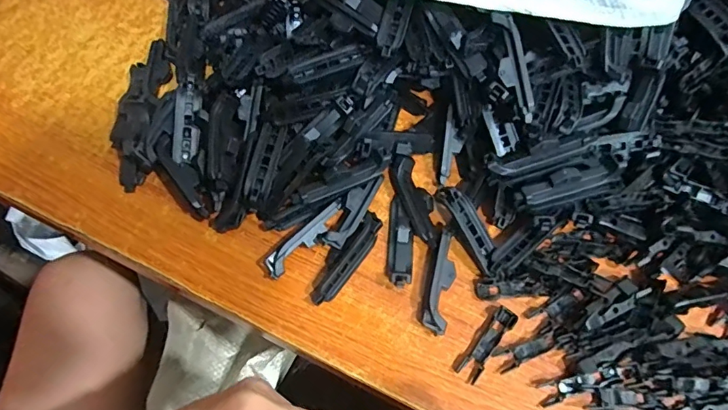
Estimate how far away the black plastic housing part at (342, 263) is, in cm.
32.9
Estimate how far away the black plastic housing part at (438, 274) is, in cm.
32.4
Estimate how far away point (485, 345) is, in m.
0.31
